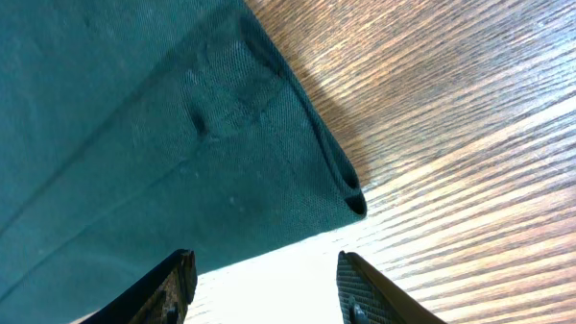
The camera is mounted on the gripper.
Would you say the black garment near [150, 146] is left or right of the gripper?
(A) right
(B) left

B

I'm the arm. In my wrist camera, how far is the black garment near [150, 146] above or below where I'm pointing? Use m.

0.009 m up

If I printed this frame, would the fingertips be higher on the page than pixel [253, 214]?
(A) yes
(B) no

B

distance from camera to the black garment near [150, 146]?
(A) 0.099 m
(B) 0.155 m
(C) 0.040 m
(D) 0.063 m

B

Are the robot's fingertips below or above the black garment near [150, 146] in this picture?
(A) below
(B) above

A

